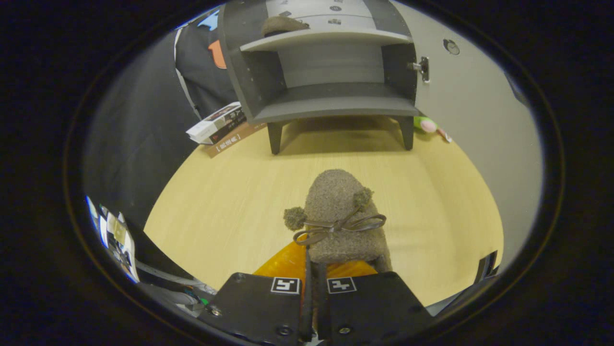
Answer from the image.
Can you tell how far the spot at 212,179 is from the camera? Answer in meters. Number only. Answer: 0.356
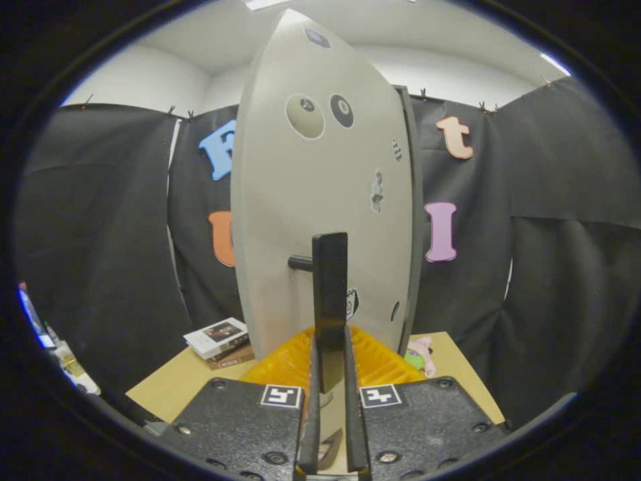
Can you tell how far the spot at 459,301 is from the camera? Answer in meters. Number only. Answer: 0.416
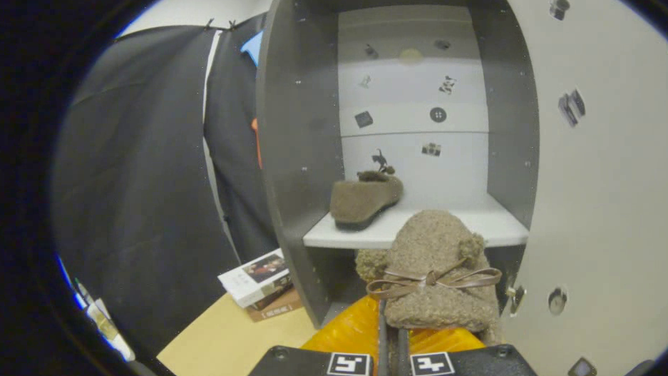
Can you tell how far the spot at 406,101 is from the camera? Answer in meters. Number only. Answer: 0.487
